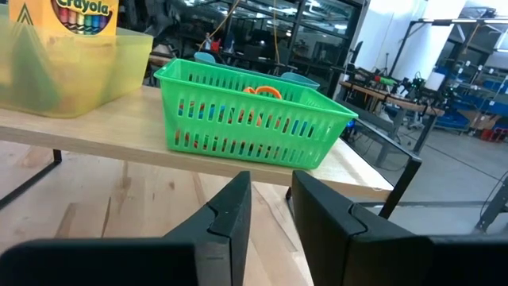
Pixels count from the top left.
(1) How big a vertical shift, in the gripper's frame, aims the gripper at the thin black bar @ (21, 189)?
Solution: Relative to where the jaws point in the wrist view, the thin black bar @ (21, 189) is 11.5cm down.
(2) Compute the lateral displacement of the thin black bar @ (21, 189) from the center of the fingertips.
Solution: The arm's lateral step to align the jaws with the thin black bar @ (21, 189) is 30.3cm to the left.
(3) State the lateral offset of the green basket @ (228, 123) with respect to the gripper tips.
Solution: The arm's lateral step to align the jaws with the green basket is 2.8cm to the left.
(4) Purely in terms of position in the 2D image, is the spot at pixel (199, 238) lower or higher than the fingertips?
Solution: The spot at pixel (199, 238) is lower in the 2D image.
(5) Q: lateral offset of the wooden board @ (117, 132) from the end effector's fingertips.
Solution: Lining my fingers up with the wooden board @ (117, 132) takes a sideways move of 12.3cm to the left.
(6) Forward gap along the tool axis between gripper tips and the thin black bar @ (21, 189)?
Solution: The axial distance from the jaws to the thin black bar @ (21, 189) is 18.8cm.
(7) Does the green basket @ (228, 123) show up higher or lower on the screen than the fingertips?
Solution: The green basket @ (228, 123) is higher in the shot.
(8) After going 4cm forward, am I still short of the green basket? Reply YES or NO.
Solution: YES
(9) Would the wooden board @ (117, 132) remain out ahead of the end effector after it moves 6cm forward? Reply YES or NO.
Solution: YES
